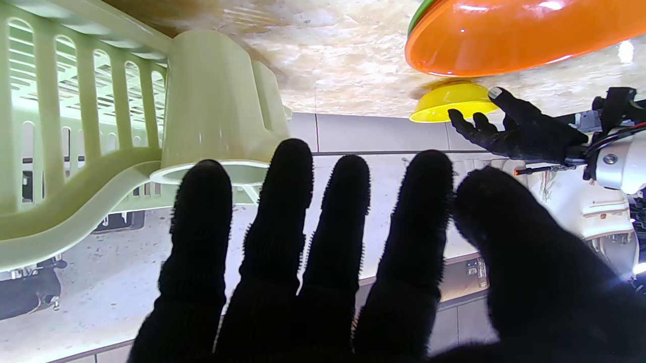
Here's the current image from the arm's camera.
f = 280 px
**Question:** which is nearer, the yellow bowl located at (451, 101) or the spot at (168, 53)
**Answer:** the spot at (168, 53)

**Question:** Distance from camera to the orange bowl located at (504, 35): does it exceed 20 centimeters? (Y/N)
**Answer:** Y

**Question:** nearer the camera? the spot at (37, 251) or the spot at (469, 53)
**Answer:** the spot at (37, 251)

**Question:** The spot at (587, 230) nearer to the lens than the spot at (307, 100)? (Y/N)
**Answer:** N

